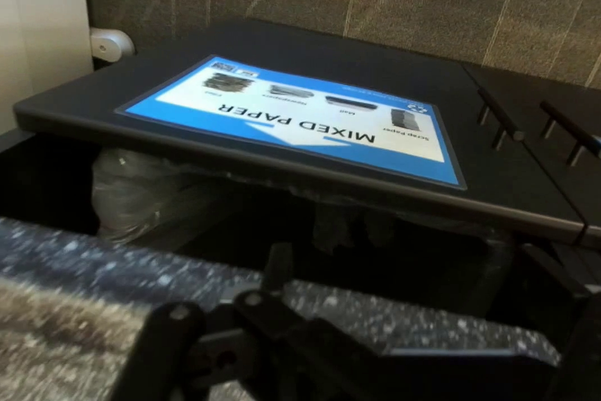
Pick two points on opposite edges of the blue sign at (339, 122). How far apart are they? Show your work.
Physical size ≈ 28.7 cm
Endpoints: (165, 85), (449, 146)
Size in the image = sqrt((449 - 165)^2 + (146 - 85)^2) = 290 px
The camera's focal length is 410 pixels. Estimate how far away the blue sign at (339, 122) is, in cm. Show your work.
Distance from the camera = focal length * physical size / size in the image = 410 * 28.7 / 290 = 40.6 cm
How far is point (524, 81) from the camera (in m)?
0.757
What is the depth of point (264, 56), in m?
0.575
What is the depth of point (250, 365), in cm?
11.5
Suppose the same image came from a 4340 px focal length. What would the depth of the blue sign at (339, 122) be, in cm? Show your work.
Distance from the camera = focal length * physical size / size in the image = 4340 * 28.7 / 290 = 429.5 cm
